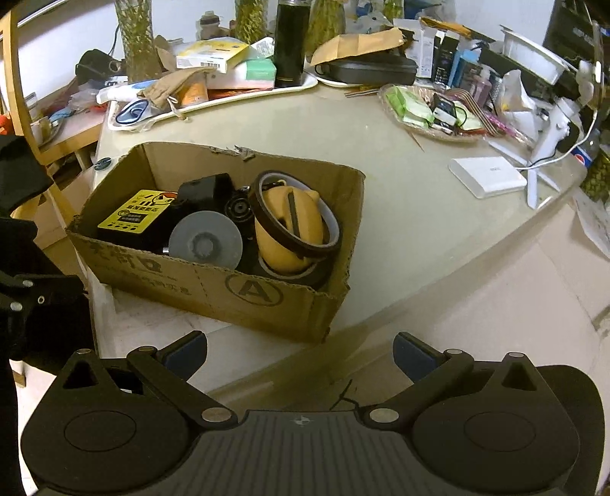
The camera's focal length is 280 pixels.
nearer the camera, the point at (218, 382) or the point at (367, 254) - the point at (218, 382)
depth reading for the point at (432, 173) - 381 mm
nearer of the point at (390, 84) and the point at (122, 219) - the point at (122, 219)
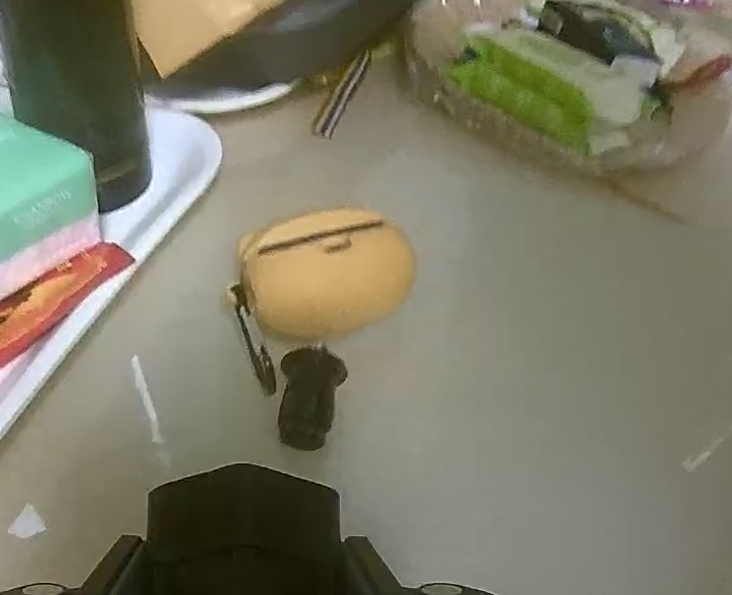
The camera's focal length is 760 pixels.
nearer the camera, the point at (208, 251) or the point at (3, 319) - the point at (3, 319)
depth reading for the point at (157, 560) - 132 mm
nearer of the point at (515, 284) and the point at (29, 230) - the point at (29, 230)
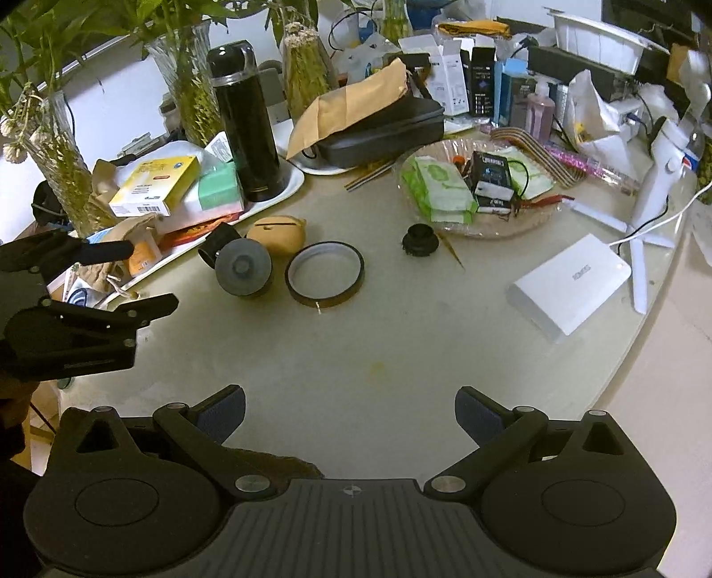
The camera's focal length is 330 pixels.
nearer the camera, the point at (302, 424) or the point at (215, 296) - the point at (302, 424)
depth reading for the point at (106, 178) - 438 mm
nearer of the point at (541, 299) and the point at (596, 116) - the point at (541, 299)
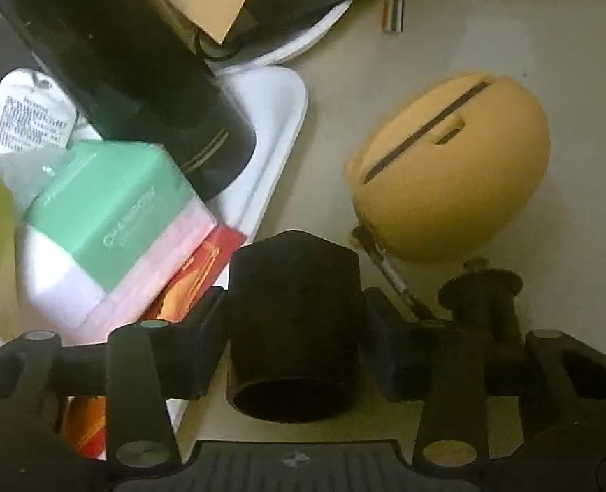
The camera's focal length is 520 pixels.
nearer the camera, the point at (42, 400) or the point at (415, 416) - the point at (42, 400)
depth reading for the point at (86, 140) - 235 mm
